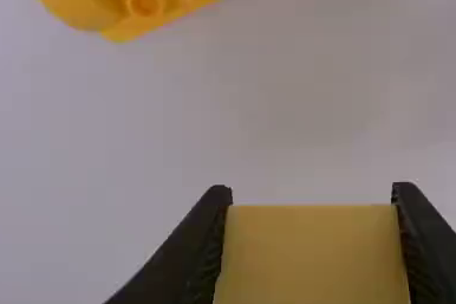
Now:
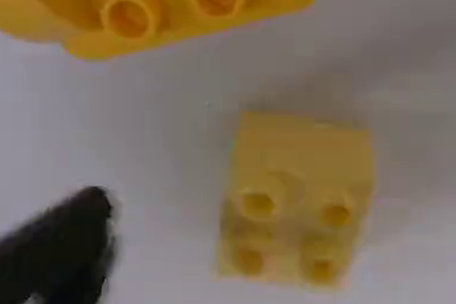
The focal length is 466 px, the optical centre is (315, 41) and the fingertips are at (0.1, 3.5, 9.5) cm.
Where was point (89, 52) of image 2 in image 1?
[120, 34]
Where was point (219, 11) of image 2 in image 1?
out of view
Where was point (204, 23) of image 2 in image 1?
out of view
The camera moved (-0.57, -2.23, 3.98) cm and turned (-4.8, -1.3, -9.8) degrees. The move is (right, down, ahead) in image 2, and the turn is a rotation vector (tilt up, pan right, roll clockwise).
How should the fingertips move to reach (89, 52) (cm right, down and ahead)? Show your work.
Same point in image 1: (120, 34)
Lens distortion: small
Without the rotation = (120, 34) rotated by (4.8, 1.3, 9.8) degrees = (138, -37)
Parallax in y = -37 − 52 = -89 px
Pixels from centre = -37 − 41 = -78 px
Depth = (focal length × move down − pixels from centre × move ahead) / parallax = (466 × (-2.23) − (-78) × 3.98) / (-89) = (-1039.18 − (-310.44)) / (-89) = -728.74 / (-89) = 8.2 cm
Right of the camera = (x − centre x) × depth / focal length = (89 − 315) × 8.2 / 466 = -4.0 cm
Down from the camera = (y − centre y) × depth / focal length = (52 − 41) × 8.2 / 466 = 0.2 cm
Offset = (right, down, depth) − fingertips = (-4.0, 0.2, 8.2) − (0.1, 3.5, 9.5) = (-4.1, -3.3, -1.3) cm
Would closing now pinch that exact spot? no
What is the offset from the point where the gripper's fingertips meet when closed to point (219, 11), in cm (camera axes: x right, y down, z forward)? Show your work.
Same point in image 1: out of view, so can't triangulate
Depth ≈ 7.7 cm
Right of the camera = (x − centre x) × depth / focal length = (219 − 315) × 7.7 / 466 = -1.6 cm
Down from the camera = (y − centre y) × depth / focal length = (11 − 41) × 7.7 / 466 = -0.5 cm
Offset = (right, down, depth) − fingertips = (-1.6, -0.5, 7.7) − (0.1, 3.5, 9.5) = (-1.7, -4.0, -1.8) cm
Would closing now pinch that exact spot? no
